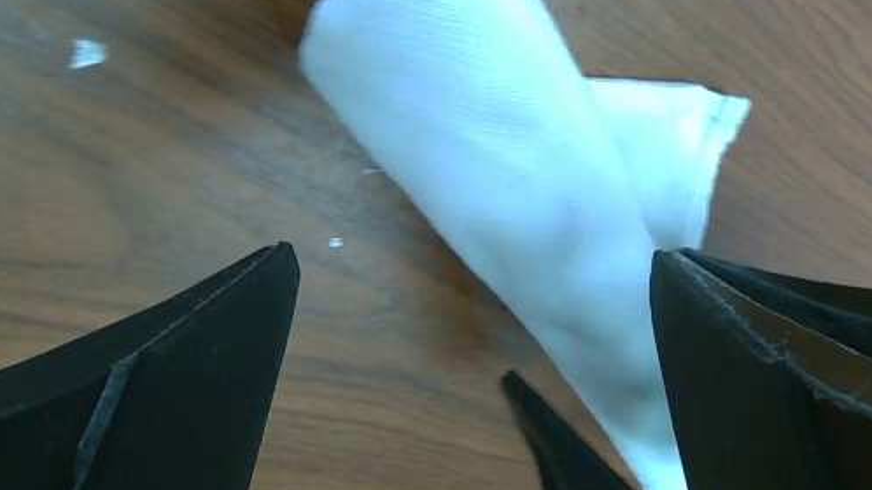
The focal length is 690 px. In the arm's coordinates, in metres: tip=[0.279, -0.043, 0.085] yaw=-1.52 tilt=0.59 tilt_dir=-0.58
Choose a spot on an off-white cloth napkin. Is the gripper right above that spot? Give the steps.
Off-white cloth napkin: pixel (554, 174)
Spot straight below the gripper: (414, 184)
Offset right in the picture ≈ 0.036 m
Offset up in the picture ≈ 0.003 m
Picture right, in the arm's axes = (cos(yaw), sin(yaw)) = (cos(-1.52), sin(-1.52)) = (0.051, -0.999)
Picture up, in the arm's axes = (-sin(yaw), cos(yaw)) = (0.999, 0.051)
Move = offset right × picture right + offset up × picture up = 0.036 × (0.051, -0.999) + 0.003 × (0.999, 0.051) = (0.005, -0.036) m
Target = tip + move = (0.279, -0.043) + (0.005, -0.036) = (0.284, -0.079) m
Distance to move = √(0.005² + (-0.036)²) = 0.036 m
Lined up (within 0.02 m)? 0.036 ≥ 0.02, so no
